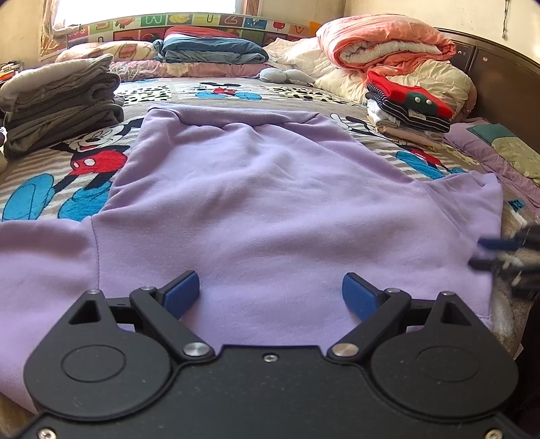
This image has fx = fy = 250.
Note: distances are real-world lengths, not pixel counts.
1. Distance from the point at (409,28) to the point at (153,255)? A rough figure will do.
1.16 m
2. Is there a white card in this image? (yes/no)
No
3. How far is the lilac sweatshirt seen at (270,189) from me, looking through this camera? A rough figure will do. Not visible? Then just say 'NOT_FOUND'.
0.22 m
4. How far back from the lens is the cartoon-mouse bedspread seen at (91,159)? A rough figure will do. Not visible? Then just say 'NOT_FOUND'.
0.25 m
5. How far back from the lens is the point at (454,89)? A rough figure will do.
0.66 m
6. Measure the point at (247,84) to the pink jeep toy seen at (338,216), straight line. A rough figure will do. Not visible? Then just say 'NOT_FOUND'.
NOT_FOUND
